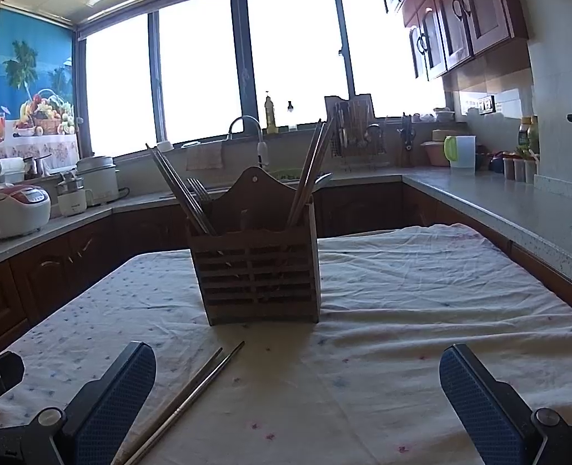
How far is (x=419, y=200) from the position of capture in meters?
1.147

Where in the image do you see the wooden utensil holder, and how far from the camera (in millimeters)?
[258, 264], 389 millimeters

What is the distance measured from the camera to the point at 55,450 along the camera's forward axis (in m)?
0.049

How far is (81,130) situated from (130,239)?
126.6cm

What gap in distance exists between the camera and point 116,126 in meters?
2.235

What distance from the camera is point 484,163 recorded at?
140.7 centimetres

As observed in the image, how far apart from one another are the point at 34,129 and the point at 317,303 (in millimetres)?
2270

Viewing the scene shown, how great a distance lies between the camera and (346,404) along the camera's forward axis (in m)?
0.249

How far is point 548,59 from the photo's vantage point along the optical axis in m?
0.627

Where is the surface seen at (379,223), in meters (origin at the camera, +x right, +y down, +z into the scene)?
(0.407, -0.040, 1.457)

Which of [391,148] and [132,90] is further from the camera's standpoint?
[132,90]

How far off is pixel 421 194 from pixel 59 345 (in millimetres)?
1105

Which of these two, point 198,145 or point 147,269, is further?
point 198,145

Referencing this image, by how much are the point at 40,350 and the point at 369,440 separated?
1.390 ft

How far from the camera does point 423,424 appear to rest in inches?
8.19

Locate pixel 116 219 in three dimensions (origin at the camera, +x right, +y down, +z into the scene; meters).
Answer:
(-0.870, -0.074, 1.606)

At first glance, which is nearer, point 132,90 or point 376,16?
point 376,16

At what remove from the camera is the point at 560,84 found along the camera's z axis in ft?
1.986
